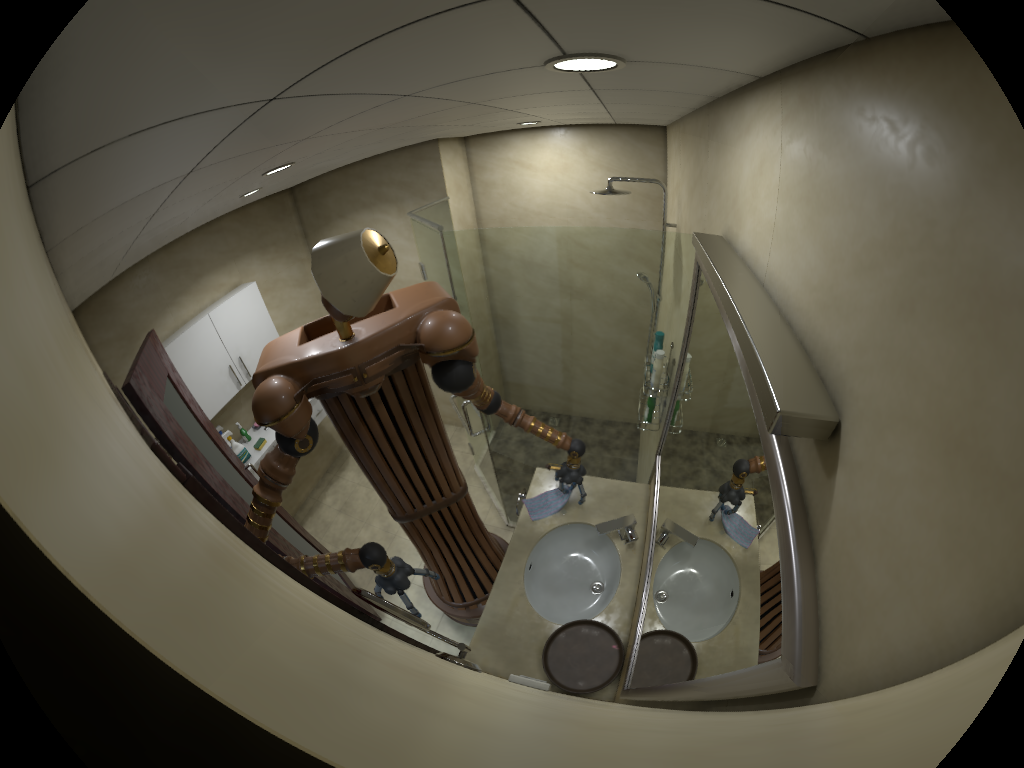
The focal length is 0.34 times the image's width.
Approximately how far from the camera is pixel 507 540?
225.1 centimetres

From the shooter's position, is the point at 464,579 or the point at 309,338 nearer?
the point at 309,338

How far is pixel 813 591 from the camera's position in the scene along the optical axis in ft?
0.59

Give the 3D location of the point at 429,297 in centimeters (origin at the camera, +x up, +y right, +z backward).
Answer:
(24.2, -23.1, -92.5)

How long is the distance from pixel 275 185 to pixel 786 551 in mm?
2300

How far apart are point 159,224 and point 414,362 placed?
1.00m

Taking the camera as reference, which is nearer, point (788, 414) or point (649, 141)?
point (788, 414)

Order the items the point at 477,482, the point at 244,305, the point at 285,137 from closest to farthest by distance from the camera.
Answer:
1. the point at 285,137
2. the point at 244,305
3. the point at 477,482

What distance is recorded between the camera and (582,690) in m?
0.88

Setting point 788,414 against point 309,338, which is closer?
point 788,414

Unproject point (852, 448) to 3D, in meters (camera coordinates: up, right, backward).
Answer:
(-0.054, 0.287, -0.186)

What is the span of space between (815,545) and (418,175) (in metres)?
2.29

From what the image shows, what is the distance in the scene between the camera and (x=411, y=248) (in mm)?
2137

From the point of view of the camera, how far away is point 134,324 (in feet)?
3.67

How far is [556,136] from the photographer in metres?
1.71

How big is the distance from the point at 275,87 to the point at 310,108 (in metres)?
0.17

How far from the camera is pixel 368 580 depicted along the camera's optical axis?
204.6cm

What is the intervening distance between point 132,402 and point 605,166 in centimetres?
245.7

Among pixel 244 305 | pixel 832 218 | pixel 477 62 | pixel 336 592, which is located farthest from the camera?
pixel 244 305

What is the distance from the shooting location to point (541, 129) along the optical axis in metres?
1.70

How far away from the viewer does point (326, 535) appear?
2.35 metres

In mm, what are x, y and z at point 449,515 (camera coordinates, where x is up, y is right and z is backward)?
(-591, -281, -1455)

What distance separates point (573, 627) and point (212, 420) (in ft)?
8.23
